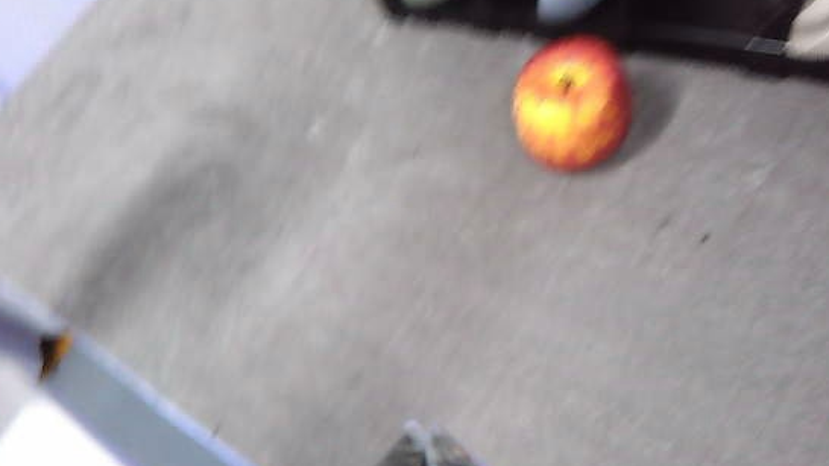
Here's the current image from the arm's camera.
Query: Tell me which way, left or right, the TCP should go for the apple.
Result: Right.
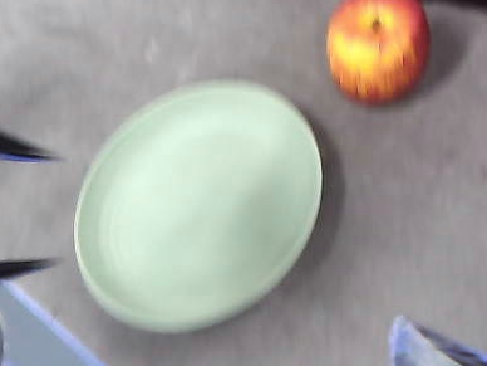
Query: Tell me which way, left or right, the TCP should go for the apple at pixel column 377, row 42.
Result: Right.
